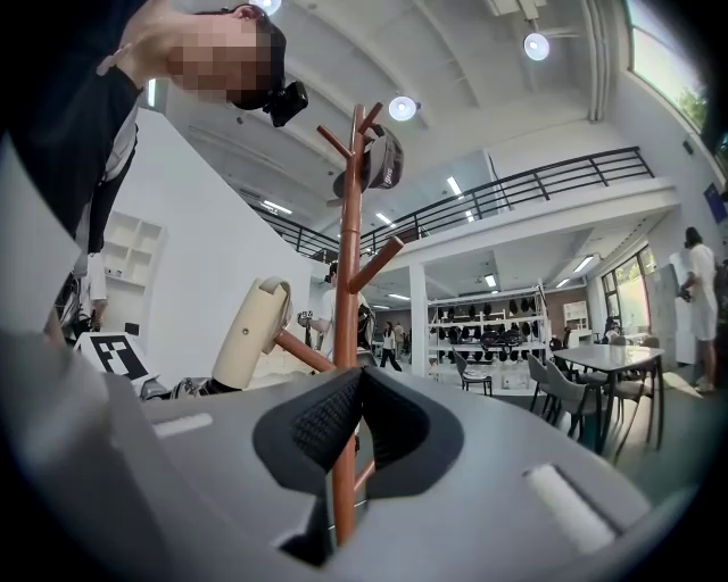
The camera is separated from pixel (370, 126) by 35 cm.
Comparing how far the pole at (350, 250) and pixel (461, 267) are from the camera, the nearer is the pole at (350, 250).
The camera is separated from pixel (445, 167) by 374 cm.
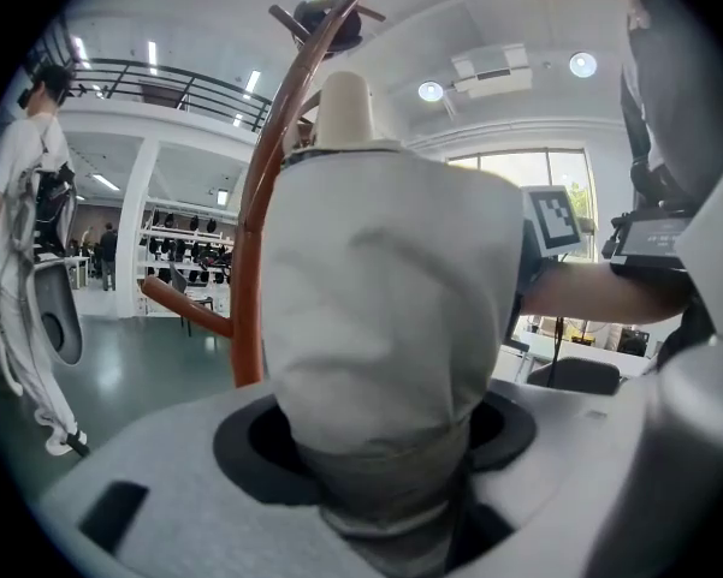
The camera is separated from the folded pale fabric umbrella at (380, 329) by 5 cm.
Comparing how far pixel (402, 137) and pixel (426, 164) are from the camera, the nearer is pixel (426, 164).
The camera is separated from pixel (252, 281) by 16 cm.
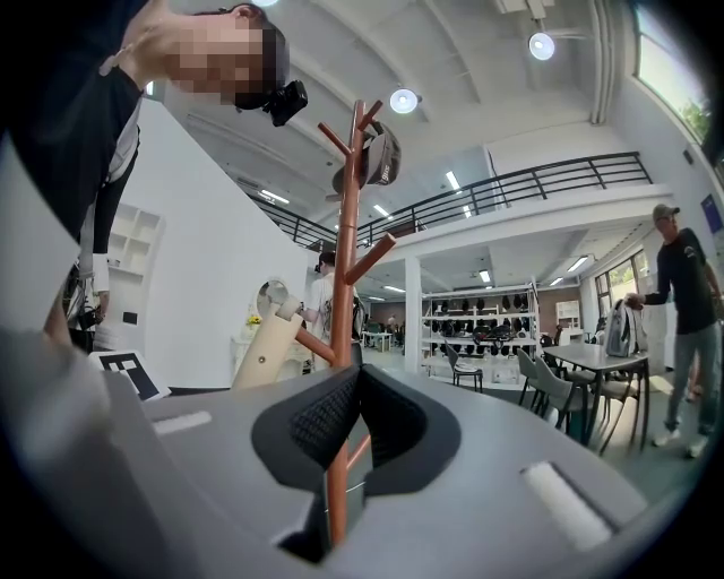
The camera is separated from the rack at (345, 284) by 26 cm.
Comparing how far the umbrella handle at (266, 345) and pixel (386, 144) are from the camera, the nearer is the umbrella handle at (266, 345).
The camera is separated from pixel (249, 307) by 181 cm.
